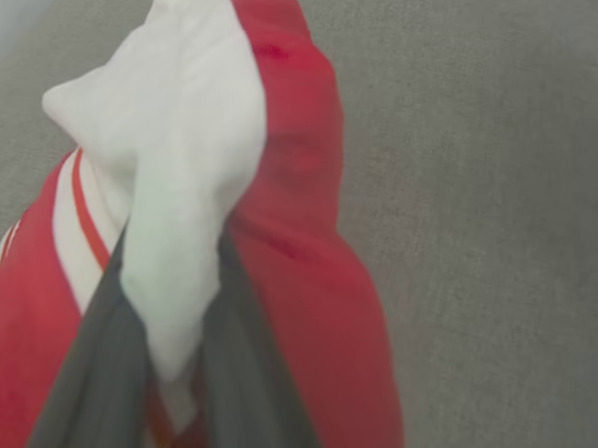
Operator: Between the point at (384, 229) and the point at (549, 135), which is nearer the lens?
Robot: the point at (384, 229)
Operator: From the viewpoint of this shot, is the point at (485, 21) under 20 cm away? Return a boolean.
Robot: false
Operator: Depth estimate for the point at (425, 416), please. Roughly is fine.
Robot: 21 cm
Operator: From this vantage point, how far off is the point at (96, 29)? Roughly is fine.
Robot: 31 cm
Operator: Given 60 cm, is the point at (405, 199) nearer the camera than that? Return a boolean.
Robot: true
